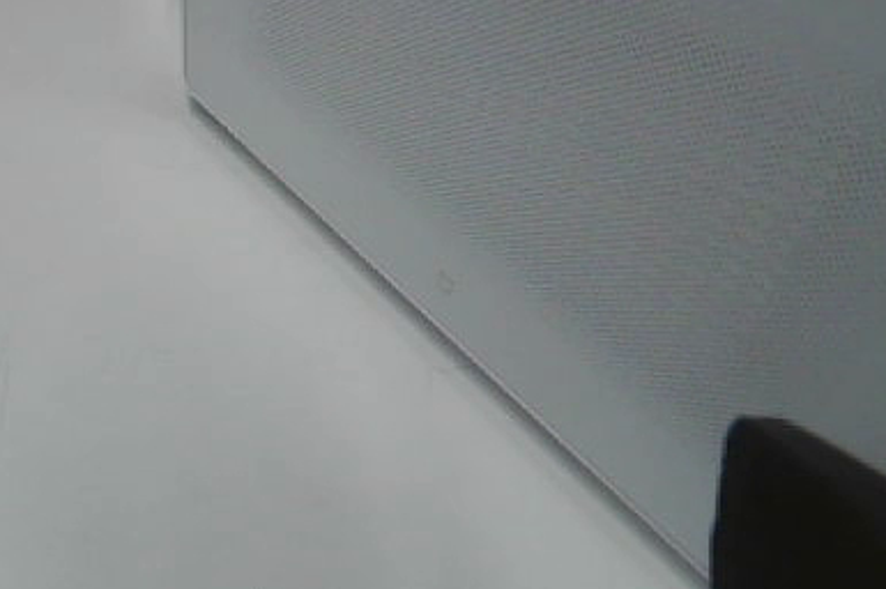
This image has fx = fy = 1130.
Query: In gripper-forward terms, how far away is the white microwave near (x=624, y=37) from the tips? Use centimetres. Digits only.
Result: 21.1
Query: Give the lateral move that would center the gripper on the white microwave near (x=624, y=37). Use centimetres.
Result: right 9.8
